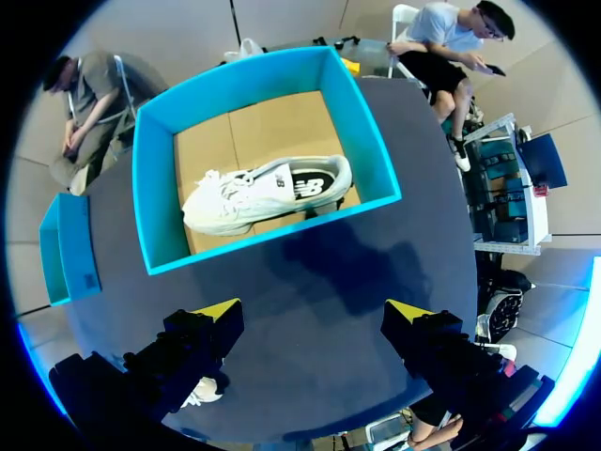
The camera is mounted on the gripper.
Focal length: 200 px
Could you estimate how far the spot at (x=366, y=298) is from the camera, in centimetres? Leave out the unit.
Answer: 38.2
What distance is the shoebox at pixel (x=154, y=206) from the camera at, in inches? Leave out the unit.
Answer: 9.7
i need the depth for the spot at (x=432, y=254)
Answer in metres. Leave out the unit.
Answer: 0.401
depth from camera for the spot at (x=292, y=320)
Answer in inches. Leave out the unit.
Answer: 14.4
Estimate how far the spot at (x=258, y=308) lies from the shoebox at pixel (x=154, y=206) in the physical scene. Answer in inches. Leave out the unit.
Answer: 10.7
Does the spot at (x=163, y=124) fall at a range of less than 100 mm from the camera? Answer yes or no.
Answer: no
